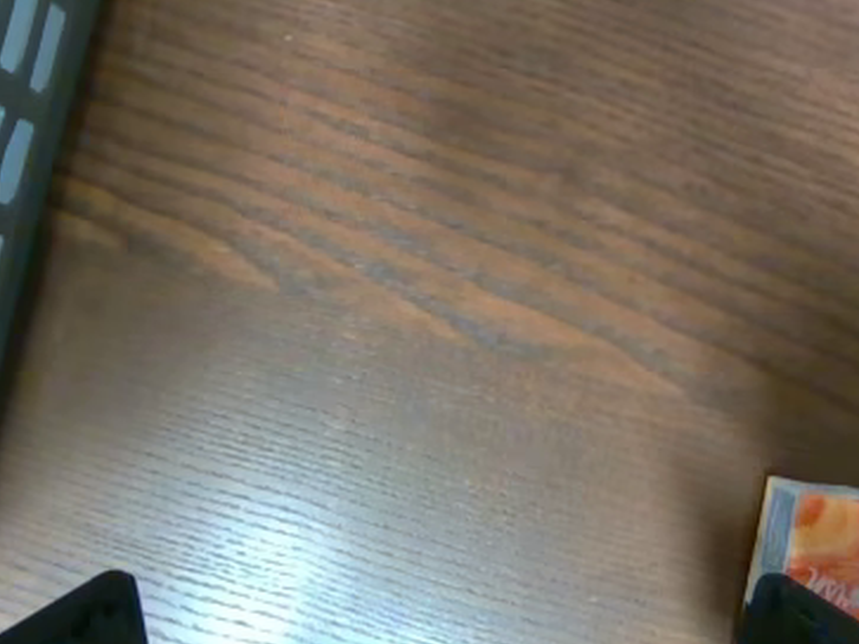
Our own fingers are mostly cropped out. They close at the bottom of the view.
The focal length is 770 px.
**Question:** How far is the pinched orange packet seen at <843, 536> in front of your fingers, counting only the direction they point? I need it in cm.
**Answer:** 14.1 centimeters.

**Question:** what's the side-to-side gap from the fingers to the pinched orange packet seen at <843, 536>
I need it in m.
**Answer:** Right: 0.143 meters.

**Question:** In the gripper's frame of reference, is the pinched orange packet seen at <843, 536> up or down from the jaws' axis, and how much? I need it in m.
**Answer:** Down: 0.106 meters.

